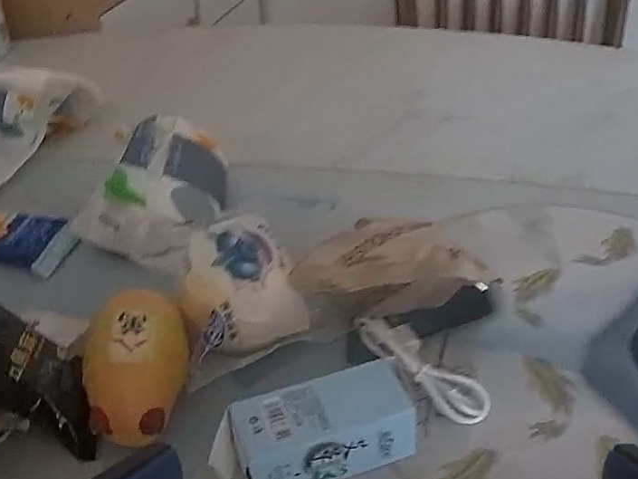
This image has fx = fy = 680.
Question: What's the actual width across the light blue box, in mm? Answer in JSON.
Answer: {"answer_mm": 42}

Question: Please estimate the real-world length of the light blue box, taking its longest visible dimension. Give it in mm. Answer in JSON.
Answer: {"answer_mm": 72}

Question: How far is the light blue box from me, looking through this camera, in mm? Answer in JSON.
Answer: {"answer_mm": 259}

